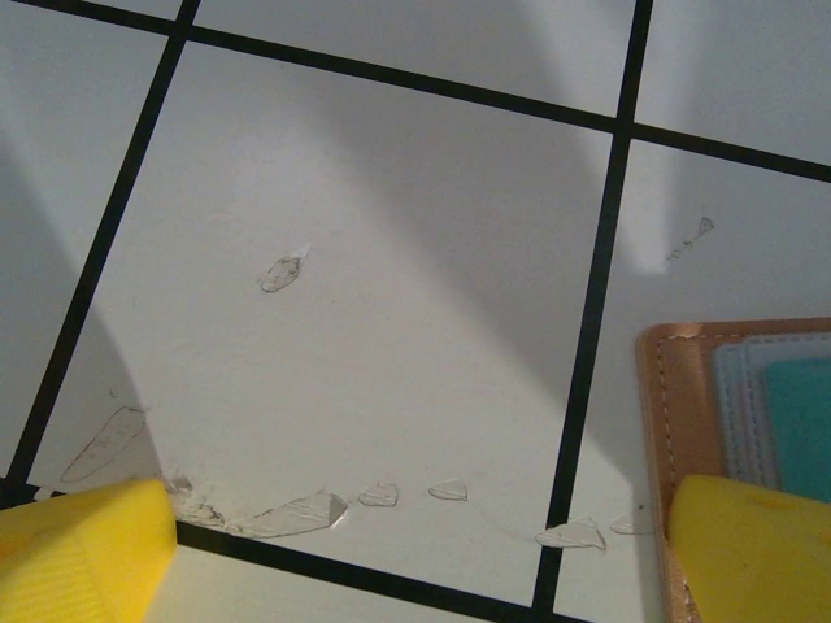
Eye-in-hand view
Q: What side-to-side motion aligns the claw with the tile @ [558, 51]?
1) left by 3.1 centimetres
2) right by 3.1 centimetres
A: 2)
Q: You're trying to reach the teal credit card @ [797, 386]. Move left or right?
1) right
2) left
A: 1)
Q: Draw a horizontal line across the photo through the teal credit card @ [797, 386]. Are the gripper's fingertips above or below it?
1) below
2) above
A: 1)
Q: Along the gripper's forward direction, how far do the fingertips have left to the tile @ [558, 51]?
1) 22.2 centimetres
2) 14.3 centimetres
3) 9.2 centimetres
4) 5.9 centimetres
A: 4)
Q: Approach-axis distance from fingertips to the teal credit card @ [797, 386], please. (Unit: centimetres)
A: 1.4 centimetres
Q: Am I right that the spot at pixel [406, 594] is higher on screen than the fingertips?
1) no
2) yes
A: 1)
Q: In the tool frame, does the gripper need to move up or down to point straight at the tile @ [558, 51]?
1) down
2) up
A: 2)
